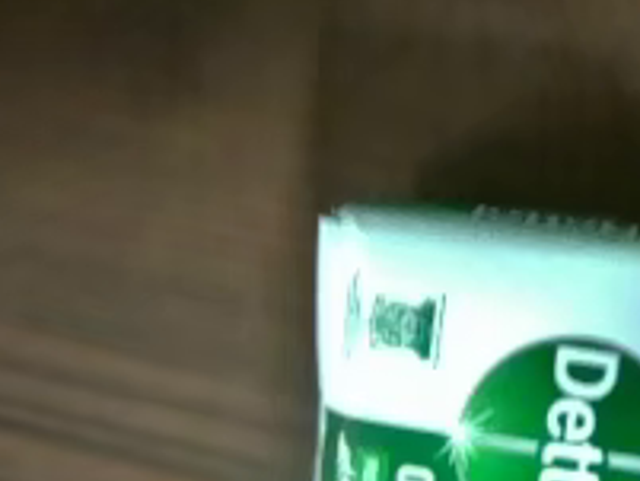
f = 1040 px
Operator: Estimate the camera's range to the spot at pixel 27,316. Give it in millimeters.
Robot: 176 millimeters
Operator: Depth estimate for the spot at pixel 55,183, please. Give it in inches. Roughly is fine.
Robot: 7 inches
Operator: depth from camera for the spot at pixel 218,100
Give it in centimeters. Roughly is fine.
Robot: 16 centimeters
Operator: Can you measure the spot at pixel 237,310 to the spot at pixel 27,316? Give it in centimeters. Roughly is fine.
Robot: 4 centimeters
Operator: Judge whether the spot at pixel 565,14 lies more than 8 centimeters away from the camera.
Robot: yes
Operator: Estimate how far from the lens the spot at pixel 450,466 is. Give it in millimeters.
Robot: 126 millimeters
